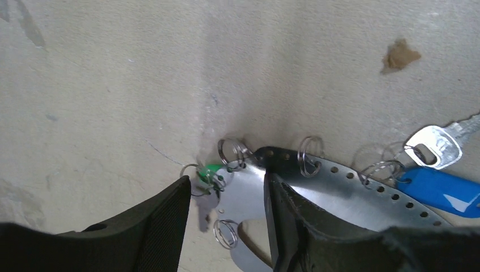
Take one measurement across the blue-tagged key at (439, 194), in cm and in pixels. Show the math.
True size: about 2.1 cm
Endpoints: (435, 207), (447, 173)
Size in pixels = sqrt((447 - 435)^2 + (207 - 173)^2) = 36 px
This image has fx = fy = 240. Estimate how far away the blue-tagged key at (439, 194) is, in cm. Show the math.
Distance = focal length * true size / size in pixels = 240 * 2.1 / 36 = 14.0 cm
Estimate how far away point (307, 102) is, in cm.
13.4
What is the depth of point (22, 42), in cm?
16.6
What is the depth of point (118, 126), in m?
0.17
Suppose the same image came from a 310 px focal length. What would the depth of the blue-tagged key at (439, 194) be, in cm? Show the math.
Distance = focal length * true size / size in pixels = 310 * 2.1 / 36 = 18.1 cm
